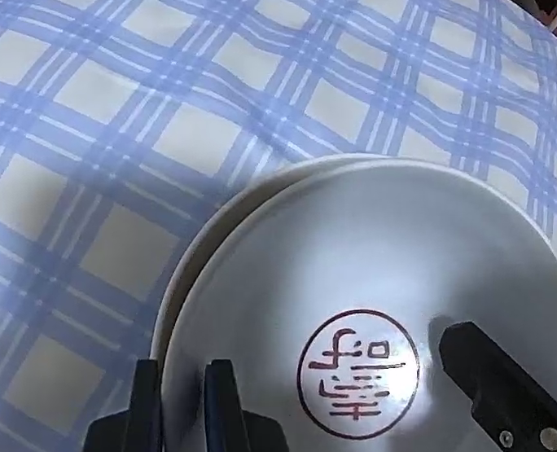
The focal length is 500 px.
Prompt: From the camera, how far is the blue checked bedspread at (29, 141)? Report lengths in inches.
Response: 7.6 inches

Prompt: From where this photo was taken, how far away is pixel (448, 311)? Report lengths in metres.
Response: 0.151 metres

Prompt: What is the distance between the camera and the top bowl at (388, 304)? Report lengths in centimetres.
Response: 15.3 centimetres

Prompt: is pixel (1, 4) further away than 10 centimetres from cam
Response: Yep

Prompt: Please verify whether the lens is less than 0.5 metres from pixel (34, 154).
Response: Yep

